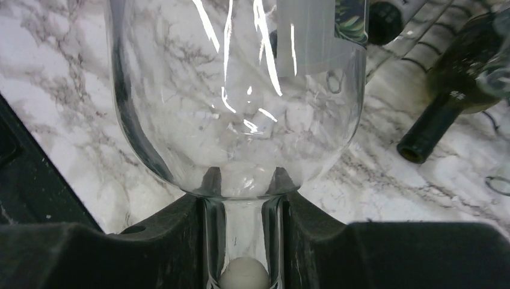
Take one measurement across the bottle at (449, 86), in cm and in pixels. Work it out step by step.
Actual span: about 6.5 cm
Edge pixels: (429, 71), (479, 110)
Apparent span = sqrt((479 - 429)^2 + (110 - 71)^2) = 63 px
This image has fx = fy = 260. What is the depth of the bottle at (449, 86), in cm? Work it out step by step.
Depth = focal length * actual span / apparent span = 260 * 6.5 / 63 = 26.8 cm
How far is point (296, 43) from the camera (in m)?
0.13
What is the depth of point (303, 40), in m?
0.13
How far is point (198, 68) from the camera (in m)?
0.14
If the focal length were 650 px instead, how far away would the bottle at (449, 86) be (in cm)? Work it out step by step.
Depth = focal length * actual span / apparent span = 650 * 6.5 / 63 = 67.1 cm
